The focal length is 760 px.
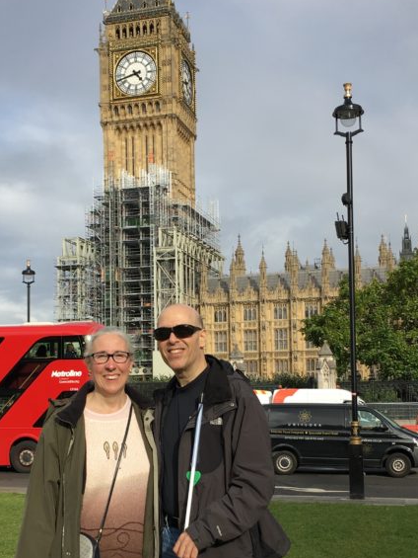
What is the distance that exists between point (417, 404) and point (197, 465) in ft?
99.4

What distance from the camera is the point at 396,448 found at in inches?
785

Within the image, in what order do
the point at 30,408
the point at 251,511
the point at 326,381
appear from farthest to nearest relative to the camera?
the point at 326,381
the point at 30,408
the point at 251,511

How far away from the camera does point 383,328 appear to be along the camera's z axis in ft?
191

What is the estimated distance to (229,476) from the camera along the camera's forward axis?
10.8ft

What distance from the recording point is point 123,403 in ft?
11.8

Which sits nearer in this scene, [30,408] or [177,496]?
[177,496]

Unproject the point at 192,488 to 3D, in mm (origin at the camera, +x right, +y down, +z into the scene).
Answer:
(-71, 919, 3241)

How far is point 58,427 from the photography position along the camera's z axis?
3.37 meters

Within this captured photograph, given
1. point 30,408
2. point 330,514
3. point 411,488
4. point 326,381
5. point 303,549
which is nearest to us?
point 303,549

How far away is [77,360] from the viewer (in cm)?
1999

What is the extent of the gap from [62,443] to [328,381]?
123 feet

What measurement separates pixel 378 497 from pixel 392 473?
522 centimetres

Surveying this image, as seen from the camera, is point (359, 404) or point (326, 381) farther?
point (326, 381)

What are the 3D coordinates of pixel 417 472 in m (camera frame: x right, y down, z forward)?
(5.84, 5.41, 20.81)

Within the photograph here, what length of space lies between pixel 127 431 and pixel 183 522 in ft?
1.64

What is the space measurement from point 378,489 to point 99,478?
14328mm

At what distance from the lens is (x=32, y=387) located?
2026 centimetres

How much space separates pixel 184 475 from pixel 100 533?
48 cm

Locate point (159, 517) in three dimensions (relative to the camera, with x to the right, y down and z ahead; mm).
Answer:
(-228, 1090, 3364)

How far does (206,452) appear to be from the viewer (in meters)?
3.31

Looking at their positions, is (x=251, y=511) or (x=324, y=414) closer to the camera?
(x=251, y=511)

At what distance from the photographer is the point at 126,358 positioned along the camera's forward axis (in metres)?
3.55
